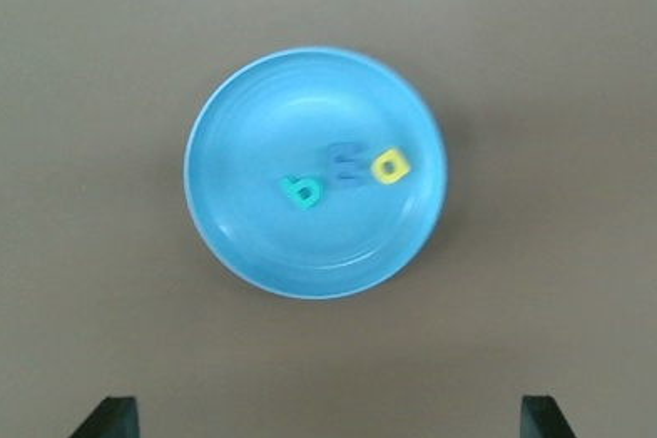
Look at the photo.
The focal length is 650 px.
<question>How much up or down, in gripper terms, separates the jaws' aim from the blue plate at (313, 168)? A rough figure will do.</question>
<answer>Shift 3 cm up to line up.</answer>
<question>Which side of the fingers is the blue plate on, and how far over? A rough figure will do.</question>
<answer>That's 4 cm left.</answer>
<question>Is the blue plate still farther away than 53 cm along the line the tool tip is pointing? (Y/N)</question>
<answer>N</answer>
